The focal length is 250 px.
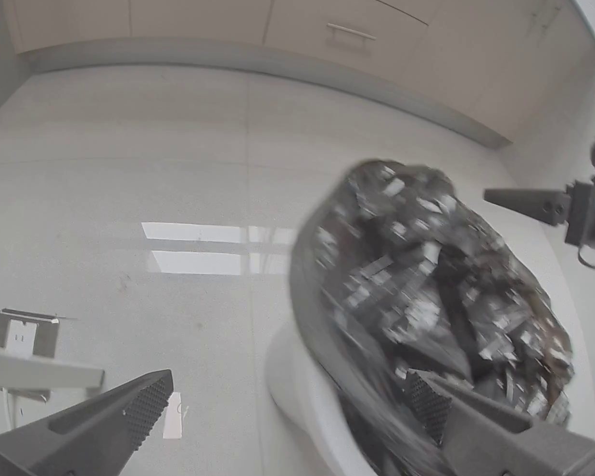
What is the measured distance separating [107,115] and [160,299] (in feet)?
1.585

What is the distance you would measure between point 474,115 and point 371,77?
0.497 m

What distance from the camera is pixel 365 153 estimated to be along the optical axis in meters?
0.644

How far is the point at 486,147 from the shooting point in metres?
1.086

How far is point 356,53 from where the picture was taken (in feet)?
2.138

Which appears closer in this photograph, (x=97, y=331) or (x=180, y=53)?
(x=97, y=331)

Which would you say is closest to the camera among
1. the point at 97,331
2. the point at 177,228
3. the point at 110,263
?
the point at 97,331

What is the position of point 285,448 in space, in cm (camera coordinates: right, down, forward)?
(-1.2, 26.4, 25.2)

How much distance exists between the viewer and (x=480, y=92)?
0.760 meters

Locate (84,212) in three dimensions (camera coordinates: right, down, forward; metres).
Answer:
(-0.358, -0.049, 0.336)

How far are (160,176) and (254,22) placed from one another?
1.661 feet

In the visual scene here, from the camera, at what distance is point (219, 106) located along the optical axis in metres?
0.576

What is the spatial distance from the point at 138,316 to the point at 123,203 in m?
0.202

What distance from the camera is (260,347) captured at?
0.323 m

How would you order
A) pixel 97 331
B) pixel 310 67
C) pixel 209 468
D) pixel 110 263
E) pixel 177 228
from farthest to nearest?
pixel 310 67 → pixel 177 228 → pixel 110 263 → pixel 97 331 → pixel 209 468

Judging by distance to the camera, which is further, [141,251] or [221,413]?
[141,251]

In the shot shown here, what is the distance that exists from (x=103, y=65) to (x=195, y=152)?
22.38 inches

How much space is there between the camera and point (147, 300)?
0.998 ft

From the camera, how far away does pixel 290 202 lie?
0.472 metres

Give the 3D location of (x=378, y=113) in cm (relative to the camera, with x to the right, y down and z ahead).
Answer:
(28.8, -44.0, 81.3)

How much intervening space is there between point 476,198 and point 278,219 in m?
0.704

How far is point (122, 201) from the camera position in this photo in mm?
369
